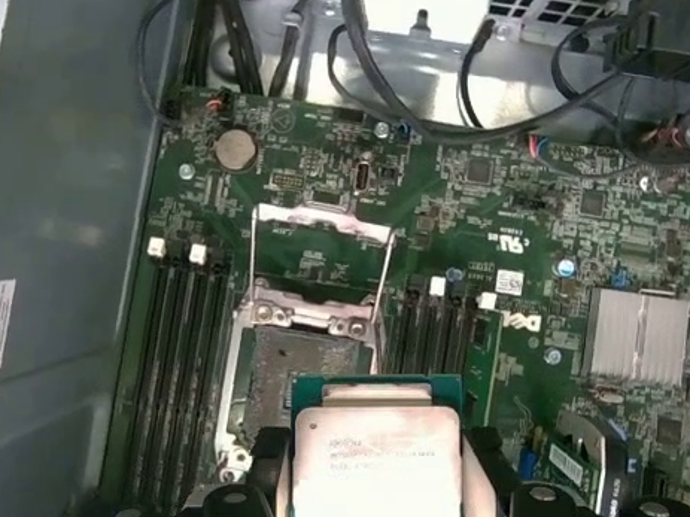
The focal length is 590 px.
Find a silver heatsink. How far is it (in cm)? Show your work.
Pixel: (637, 337)
Edge pixels: (588, 332), (685, 343)
Span in the image = sqrt((685 - 588)**2 + (343 - 332)**2) = 98 px
True span ~ 4.7 cm
Depth = focal length * true span / span in the image = 590 * 4.7 / 98 = 28.3 cm
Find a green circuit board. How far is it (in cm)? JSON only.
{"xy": [485, 218], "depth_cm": 29.6}
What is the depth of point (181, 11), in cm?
30.2
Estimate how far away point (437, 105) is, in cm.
31.3
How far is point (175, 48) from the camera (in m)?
0.305
